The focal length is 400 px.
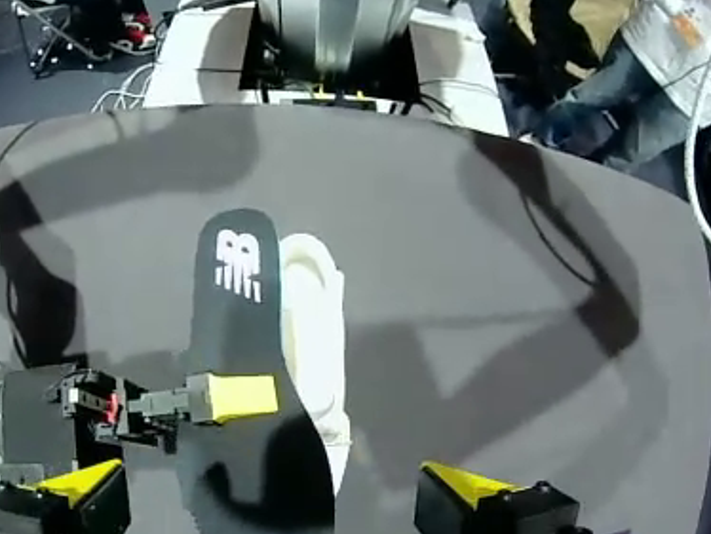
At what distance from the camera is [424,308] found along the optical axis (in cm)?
48.7

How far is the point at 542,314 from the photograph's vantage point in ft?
1.68

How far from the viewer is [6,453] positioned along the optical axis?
0.15m

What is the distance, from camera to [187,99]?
2.531 ft

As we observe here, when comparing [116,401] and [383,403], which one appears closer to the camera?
[116,401]

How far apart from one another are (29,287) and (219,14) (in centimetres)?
84.0

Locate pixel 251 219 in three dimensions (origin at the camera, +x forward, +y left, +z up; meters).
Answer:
(0.283, 0.074, 0.035)

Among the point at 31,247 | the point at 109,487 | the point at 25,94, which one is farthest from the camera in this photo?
the point at 25,94

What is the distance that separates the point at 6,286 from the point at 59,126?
26.8 cm

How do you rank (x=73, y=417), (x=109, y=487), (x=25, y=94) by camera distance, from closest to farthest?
(x=109, y=487) → (x=73, y=417) → (x=25, y=94)

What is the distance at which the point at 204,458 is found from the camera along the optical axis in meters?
0.20

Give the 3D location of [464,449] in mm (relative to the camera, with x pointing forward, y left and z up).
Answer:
(446, -141, -217)

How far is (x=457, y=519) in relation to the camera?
0.262 feet

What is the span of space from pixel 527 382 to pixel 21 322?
26.98 inches

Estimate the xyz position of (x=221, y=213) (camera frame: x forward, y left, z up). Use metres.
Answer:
(0.284, 0.097, 0.041)

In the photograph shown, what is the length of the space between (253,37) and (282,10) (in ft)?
0.66

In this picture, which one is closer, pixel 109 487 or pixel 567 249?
pixel 109 487

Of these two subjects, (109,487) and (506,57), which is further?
(506,57)

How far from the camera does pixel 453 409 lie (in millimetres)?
458

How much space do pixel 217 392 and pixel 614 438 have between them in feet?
1.92

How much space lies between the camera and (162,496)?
37.4 centimetres

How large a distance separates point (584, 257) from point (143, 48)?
183.0 cm

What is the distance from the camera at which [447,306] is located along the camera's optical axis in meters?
0.49
